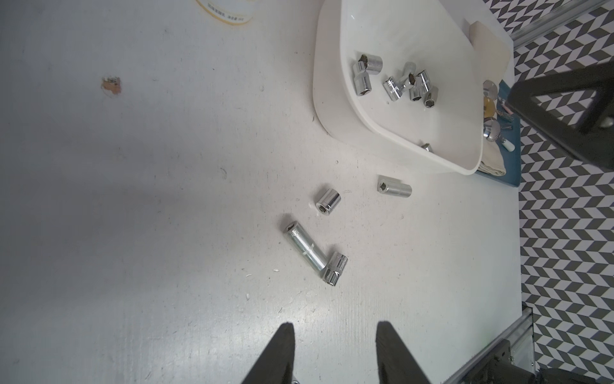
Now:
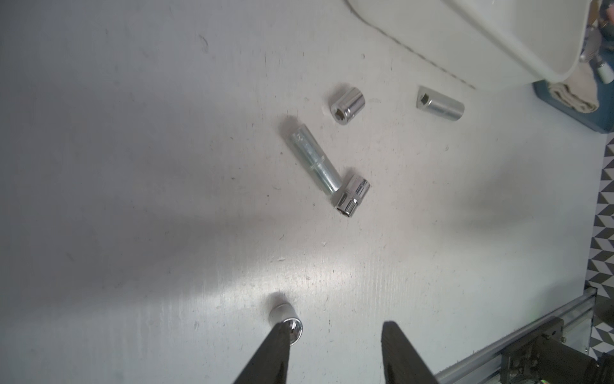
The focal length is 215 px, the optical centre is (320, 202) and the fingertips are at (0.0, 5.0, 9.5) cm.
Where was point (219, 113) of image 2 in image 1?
[233, 221]
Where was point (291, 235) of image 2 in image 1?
[287, 307]
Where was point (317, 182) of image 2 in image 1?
[307, 262]
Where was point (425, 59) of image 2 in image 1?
[380, 157]
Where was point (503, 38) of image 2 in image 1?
[429, 158]
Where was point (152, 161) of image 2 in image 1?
[181, 266]
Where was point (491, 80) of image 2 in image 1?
[428, 171]
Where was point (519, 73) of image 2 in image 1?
[445, 170]
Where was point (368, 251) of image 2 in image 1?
[349, 309]
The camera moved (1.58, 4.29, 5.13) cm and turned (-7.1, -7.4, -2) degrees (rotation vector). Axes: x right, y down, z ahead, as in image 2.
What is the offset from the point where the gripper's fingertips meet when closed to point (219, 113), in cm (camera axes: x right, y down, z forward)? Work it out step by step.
In image 1: (233, 221)
Lens distortion: small, but non-square pixels can throw off triangulation
Estimated depth ≈ 13.6 cm
Right of the camera ≈ -6.4 cm
Down from the camera ≈ -5.3 cm
Offset = (right, down, depth) − fingertips = (-6.4, -5.3, 13.6) − (0.0, 5.0, 9.5) = (-6.4, -10.3, 4.1) cm
Between the fingers? no
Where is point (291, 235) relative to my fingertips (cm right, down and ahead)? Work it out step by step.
In image 1: (287, 307)
Lens distortion: small, but non-square pixels can throw off triangulation
Estimated depth ≈ 16.5 cm
Right of the camera ≈ -2.3 cm
Down from the camera ≈ 2.4 cm
Offset = (right, down, depth) − fingertips = (-2.3, 2.4, 16.5) − (0.0, 5.0, 9.5) = (-2.3, -2.6, 7.0) cm
Between the fingers? no
